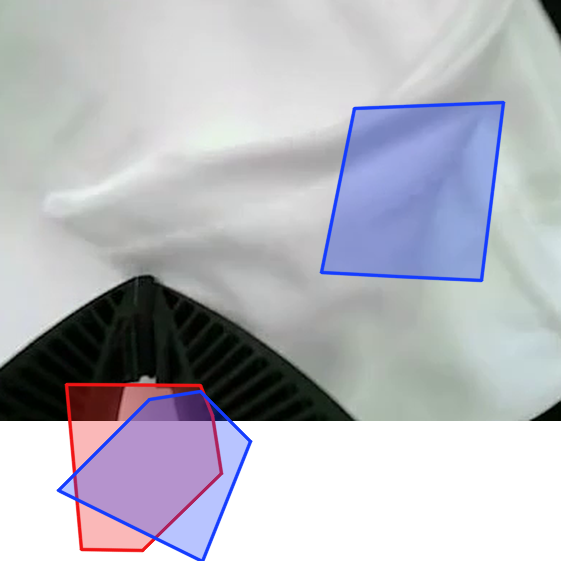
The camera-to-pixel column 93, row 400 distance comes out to 10 cm.
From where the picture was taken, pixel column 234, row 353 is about 11 cm away.
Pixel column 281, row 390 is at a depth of 10 cm.
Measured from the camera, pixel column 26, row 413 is 9 cm away.
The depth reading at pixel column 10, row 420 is 9 cm.
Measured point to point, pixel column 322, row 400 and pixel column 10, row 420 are 5 cm apart.
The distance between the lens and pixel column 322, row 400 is 10 cm.
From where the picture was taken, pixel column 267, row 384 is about 11 cm away.
